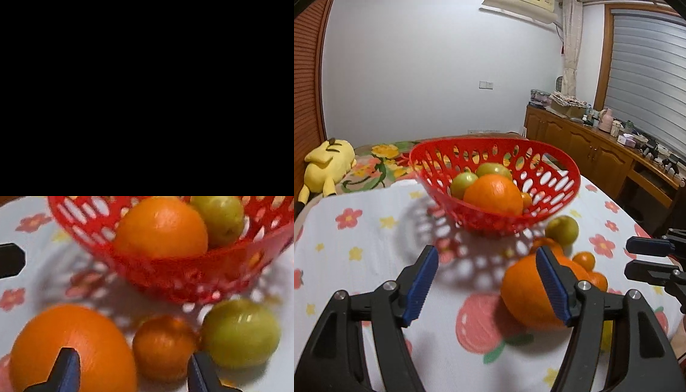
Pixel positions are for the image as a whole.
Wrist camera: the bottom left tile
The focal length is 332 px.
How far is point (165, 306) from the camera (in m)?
0.292
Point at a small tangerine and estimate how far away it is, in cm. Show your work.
Position in the image: (165, 345)
Opposite edges: (155, 383), (171, 317)
Span in the image = sqrt((171 - 155)^2 + (383 - 317)^2) = 68 px
Physical span ≈ 4.7 cm
Depth = focal length * physical span / span in the image = 332 * 4.7 / 68 = 22.9 cm
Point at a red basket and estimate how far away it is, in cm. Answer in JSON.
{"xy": [257, 251], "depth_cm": 19.7}
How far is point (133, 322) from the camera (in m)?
0.281
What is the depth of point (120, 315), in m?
0.290
